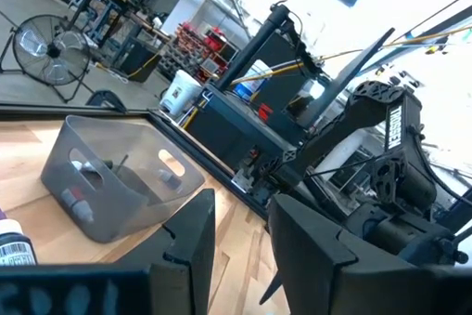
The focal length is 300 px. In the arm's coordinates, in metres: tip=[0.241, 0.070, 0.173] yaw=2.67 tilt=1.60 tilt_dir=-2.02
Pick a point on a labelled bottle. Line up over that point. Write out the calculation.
Labelled bottle: pixel (6, 246)
Spot straight below the gripper: below the image
Gap right in the image ≈ -0.080 m
Gap up in the image ≈ 0.083 m
Image right, in the arm's axes = (cos(yaw), sin(yaw)) = (cos(2.67), sin(2.67)) = (-0.891, 0.454)
Image up, in the arm's axes = (-sin(yaw), cos(yaw)) = (-0.454, -0.891)
Move = gap right × image right + gap up × image up = -0.080 × (-0.891, 0.454) + 0.083 × (-0.454, -0.891) = (0.034, -0.110) m
New position = tip + move = (0.241, 0.070) + (0.034, -0.110) = (0.275, -0.040) m
Length of the move = √(0.034² + (-0.110)²) = 0.115 m
Lined up to begin with (within 0.02 m)? 0.115 ≥ 0.02, so no
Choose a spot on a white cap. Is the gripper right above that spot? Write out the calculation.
White cap: pixel (6, 226)
Spot straight below the gripper: below the image
Gap right in the image ≈ -0.093 m
Gap up in the image ≈ 0.101 m
Image right, in the arm's axes = (cos(yaw), sin(yaw)) = (cos(2.67), sin(2.67)) = (-0.891, 0.454)
Image up, in the arm's axes = (-sin(yaw), cos(yaw)) = (-0.454, -0.891)
Move = gap right × image right + gap up × image up = -0.093 × (-0.891, 0.454) + 0.101 × (-0.454, -0.891) = (0.037, -0.132) m
New position = tip + move = (0.241, 0.070) + (0.037, -0.132) = (0.278, -0.062) m
Length of the move = √(0.037² + (-0.132)²) = 0.137 m
Lined up (within 0.02 m)? 0.137 ≥ 0.02, so no
